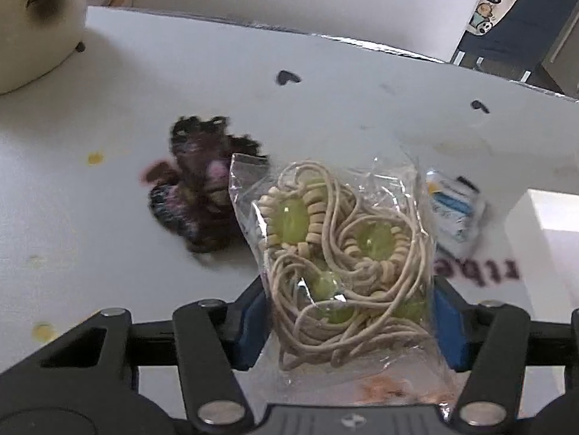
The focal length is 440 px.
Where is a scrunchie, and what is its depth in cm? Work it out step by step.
Location: (202, 187)
Opposite edges: (174, 235), (235, 135)
Span in pixels = √((235 − 174)² + (235 − 135)²) = 117 px
Real span ≈ 8.4 cm
Depth = focal length × real span / span in pixels = 440 × 8.4 / 117 = 31.6 cm
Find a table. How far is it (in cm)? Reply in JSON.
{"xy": [28, 223], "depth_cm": 26.4}
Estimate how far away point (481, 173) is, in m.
0.47
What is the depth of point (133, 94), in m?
0.39
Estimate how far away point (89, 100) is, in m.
0.37
